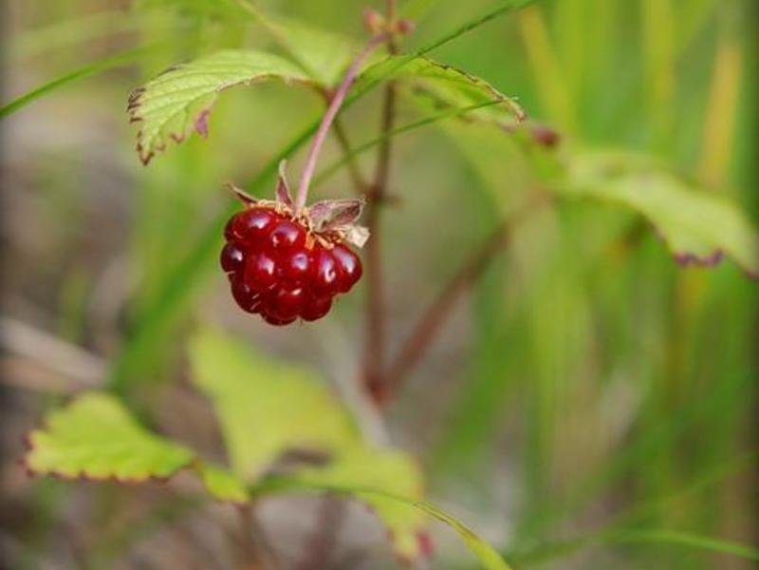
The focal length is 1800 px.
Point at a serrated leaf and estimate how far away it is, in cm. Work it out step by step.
Position in the image: (198, 93)
Edge pixels: (134, 122), (282, 57)
Span in the image = √((282 − 134)² + (122 − 57)²) = 162 px
True span ≈ 1.3 cm
Distance from the camera = focal length × true span / span in the image = 1800 × 1.3 / 162 = 14.4 cm
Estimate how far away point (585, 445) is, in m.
0.257
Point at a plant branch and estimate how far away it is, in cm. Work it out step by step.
Position in the image: (450, 301)
Edge pixels: (379, 402), (539, 195)
Span in the image = √((539 − 379)² + (402 − 195)²) = 262 px
True span ≈ 3.1 cm
Distance from the camera = focal length × true span / span in the image = 1800 × 3.1 / 262 = 21.3 cm
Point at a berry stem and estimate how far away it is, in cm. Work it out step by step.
Position in the image: (331, 119)
Edge pixels: (295, 210), (377, 35)
Span in the image = √((377 − 295)² + (210 − 35)²) = 193 px
True span ≈ 1.6 cm
Distance from the camera = focal length × true span / span in the image = 1800 × 1.6 / 193 = 14.9 cm
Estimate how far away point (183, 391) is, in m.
0.259
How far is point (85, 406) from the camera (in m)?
0.190
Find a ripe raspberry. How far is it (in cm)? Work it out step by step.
Position in the image: (285, 266)
Edge pixels: (227, 242), (347, 291)
Span in the image = √((347 − 227)² + (291 − 242)²) = 130 px
True span ≈ 1.1 cm
Distance from the camera = focal length × true span / span in the image = 1800 × 1.1 / 130 = 15.2 cm
